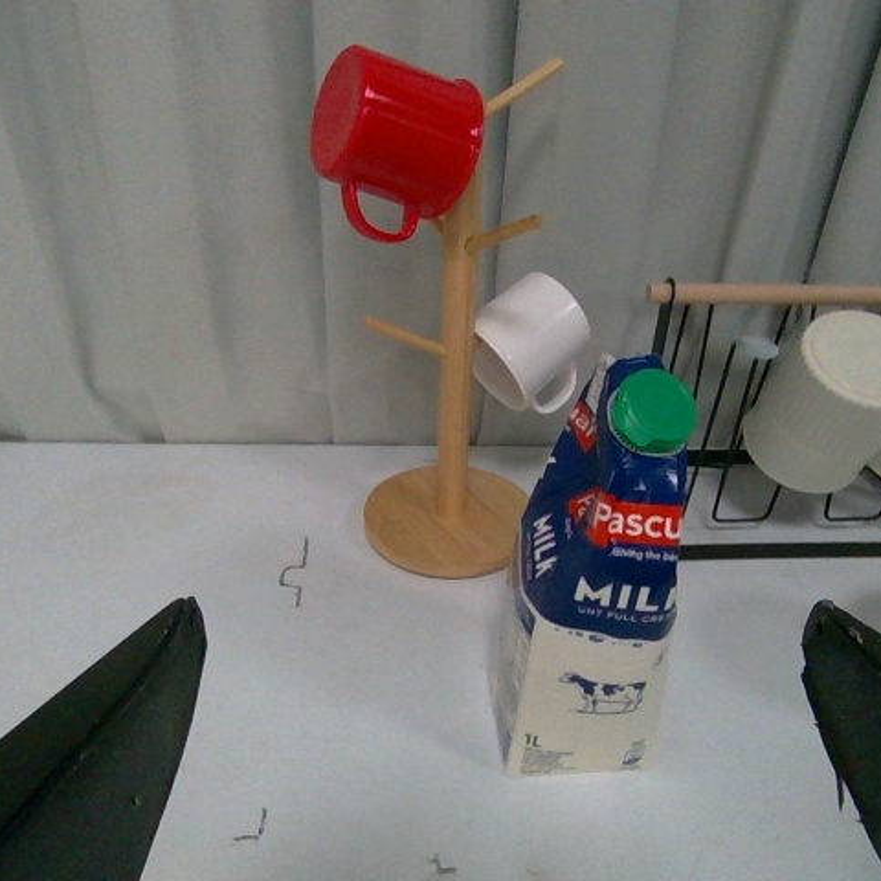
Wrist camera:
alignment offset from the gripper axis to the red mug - Left: 0.8 inches; up: 1.0 inches
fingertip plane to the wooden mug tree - 13.9 inches
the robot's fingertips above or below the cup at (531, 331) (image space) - Below
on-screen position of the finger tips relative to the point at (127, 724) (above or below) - Above
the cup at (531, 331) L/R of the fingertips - Right
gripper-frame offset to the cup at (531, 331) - Right: 2.3 inches; down: 3.8 inches; forward: 14.3 inches
